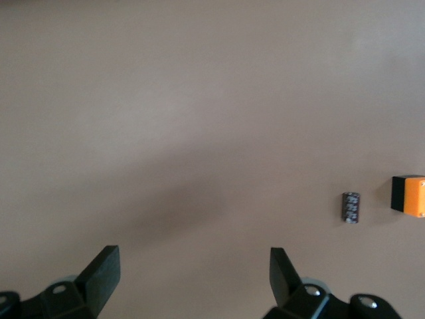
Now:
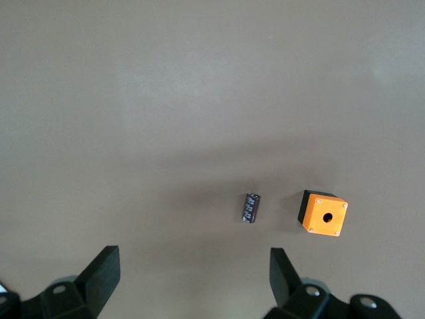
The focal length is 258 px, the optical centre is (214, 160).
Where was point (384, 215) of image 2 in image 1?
out of view
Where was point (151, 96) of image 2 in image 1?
[233, 109]
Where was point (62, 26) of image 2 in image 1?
[125, 47]
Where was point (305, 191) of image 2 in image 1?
[394, 178]
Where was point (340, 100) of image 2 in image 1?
[409, 82]
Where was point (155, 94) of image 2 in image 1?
[238, 107]
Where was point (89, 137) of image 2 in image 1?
[171, 169]
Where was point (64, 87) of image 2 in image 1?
[135, 117]
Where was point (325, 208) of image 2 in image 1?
out of view
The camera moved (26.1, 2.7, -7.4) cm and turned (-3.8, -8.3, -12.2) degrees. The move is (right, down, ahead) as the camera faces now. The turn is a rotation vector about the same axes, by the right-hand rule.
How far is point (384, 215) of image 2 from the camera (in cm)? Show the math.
Match in image 1: out of view, so can't triangulate
Estimated depth ≈ 61.4 cm
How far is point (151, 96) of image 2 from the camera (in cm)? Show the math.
Match in image 1: (233, 109)
Lens distortion: small
Without the rotation = (233, 109) rotated by (3.8, 8.3, 12.2) degrees = (284, 99)
Disparity in x = 284 - 151 = 133 px
Pixels from centre = 284 - 214 = 70 px
Depth = (focal length · move right - pixels from centre · move ahead) / disparity = (258 · 26.1 - 70 · (-7.4)) / 133 = (6733.8 - (-518)) / 133 = 7251.8 / 133 = 54.5 cm
